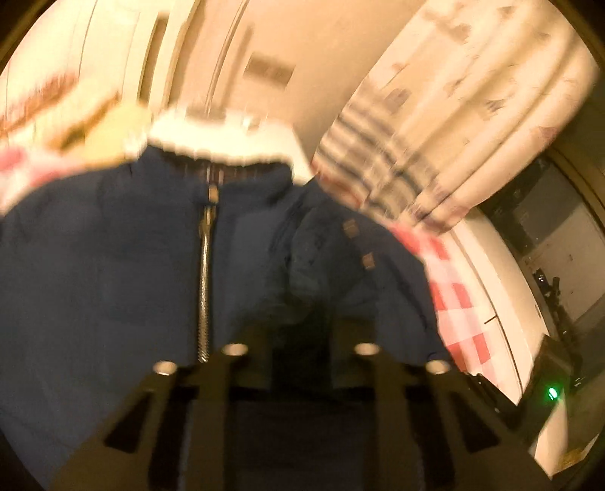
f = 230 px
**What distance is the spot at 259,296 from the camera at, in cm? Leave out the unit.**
18.2

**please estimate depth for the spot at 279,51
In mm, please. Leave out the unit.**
620

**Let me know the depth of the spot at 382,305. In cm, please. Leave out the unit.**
22.1

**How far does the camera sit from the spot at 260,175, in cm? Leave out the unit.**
26.6

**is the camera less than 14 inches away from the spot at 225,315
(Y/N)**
Y

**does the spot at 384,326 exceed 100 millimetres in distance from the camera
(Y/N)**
Y

